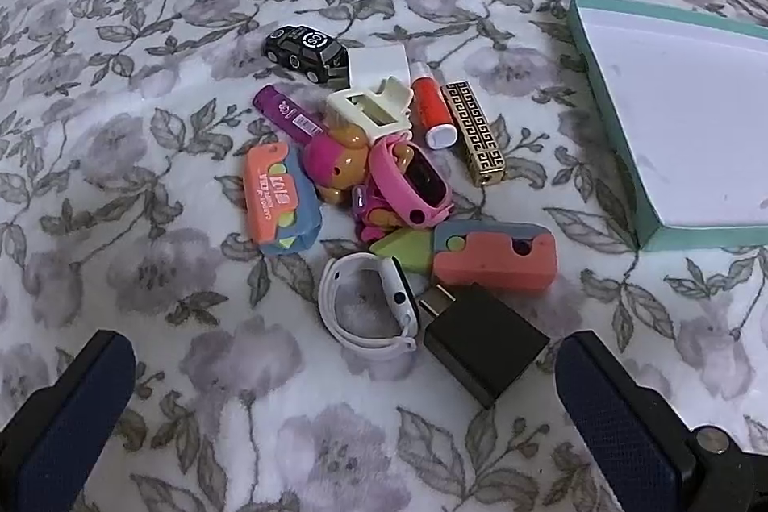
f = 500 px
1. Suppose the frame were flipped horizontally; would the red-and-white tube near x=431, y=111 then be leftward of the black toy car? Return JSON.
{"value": "yes"}
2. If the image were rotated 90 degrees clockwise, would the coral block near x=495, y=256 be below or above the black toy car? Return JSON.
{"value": "below"}
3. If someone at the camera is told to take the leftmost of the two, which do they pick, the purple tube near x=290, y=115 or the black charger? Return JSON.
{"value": "the purple tube"}
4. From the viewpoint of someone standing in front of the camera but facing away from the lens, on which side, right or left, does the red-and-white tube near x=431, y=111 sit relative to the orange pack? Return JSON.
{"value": "right"}
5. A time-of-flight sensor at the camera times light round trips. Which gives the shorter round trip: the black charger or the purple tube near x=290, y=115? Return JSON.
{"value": "the black charger"}
